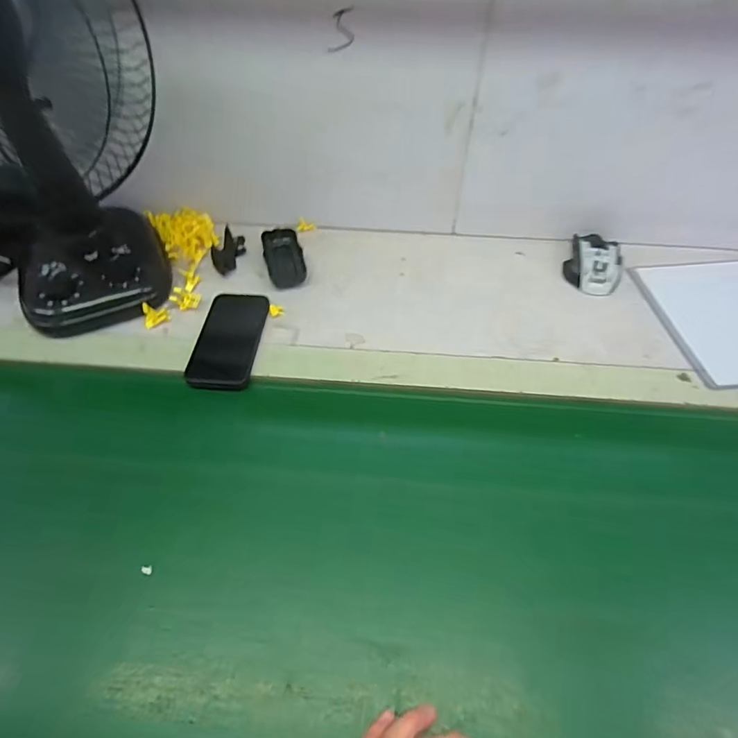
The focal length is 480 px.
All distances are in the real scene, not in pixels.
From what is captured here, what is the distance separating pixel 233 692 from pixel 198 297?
1.436 ft

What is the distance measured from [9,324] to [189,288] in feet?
0.693

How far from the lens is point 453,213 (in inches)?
27.22

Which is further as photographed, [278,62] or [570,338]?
[570,338]

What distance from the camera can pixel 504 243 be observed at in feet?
2.294

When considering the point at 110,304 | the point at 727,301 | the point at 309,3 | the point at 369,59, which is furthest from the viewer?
the point at 727,301

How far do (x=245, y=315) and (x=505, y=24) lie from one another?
43.4cm

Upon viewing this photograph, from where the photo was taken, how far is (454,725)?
36.4 cm

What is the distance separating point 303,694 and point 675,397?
48.5cm

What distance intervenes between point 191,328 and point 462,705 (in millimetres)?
487

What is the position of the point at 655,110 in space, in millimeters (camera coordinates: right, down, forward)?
(331, -298, 550)

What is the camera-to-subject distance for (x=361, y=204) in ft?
2.283

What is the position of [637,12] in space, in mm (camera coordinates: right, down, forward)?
(274, -363, 485)

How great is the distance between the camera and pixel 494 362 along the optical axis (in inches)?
22.80

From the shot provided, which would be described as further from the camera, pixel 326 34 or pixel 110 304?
pixel 110 304

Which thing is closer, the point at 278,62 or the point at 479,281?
the point at 278,62

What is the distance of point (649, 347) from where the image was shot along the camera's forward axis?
589mm

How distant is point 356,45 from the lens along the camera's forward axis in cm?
52.4

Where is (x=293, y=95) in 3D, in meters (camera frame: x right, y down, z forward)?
(-0.088, -0.321, 0.559)

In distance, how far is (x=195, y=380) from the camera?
55.2 cm

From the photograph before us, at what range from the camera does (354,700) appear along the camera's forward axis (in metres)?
0.378

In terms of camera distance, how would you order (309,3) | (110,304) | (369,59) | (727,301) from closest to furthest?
(309,3), (369,59), (110,304), (727,301)

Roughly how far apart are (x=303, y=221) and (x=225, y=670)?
56.0 centimetres
